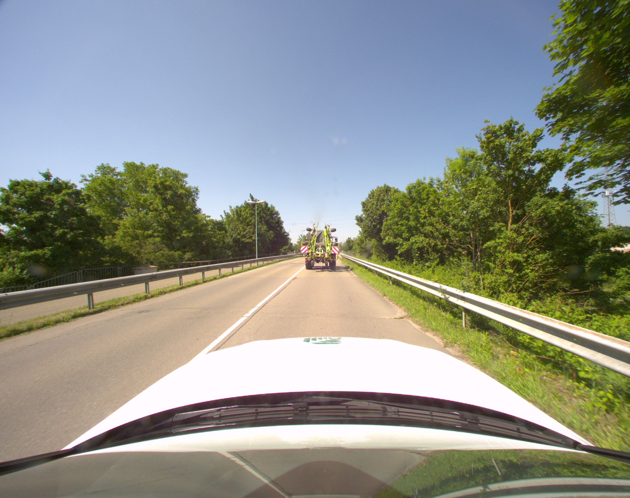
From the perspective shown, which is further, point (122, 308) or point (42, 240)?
point (42, 240)

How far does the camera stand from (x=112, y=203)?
34289mm

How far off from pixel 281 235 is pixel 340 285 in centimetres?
4077

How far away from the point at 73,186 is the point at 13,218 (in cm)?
394

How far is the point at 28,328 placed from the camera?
15.2 feet

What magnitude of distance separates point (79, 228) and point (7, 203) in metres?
3.16

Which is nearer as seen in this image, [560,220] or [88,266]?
[560,220]

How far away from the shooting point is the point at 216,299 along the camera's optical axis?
289 inches

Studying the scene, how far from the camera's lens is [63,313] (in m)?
6.56

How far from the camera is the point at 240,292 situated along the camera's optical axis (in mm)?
8466

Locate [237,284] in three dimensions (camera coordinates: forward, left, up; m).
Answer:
(10.48, 3.62, -1.62)

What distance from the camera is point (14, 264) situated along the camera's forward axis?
12280 mm

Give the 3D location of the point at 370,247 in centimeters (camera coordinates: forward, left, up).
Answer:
(3661, -785, 2)

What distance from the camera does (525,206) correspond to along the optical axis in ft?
29.9

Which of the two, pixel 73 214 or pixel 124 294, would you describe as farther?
pixel 73 214

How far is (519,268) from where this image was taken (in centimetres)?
977

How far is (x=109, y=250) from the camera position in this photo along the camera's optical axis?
16144mm

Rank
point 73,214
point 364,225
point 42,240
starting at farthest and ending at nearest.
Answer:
point 364,225 → point 73,214 → point 42,240

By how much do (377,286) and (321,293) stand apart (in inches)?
87.0

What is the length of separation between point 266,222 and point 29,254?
3319 centimetres

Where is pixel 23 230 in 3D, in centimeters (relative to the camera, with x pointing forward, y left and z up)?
(1516, 1904, 109)

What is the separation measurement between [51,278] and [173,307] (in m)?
12.9

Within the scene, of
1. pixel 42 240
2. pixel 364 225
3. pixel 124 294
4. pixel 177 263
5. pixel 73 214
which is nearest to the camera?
pixel 124 294
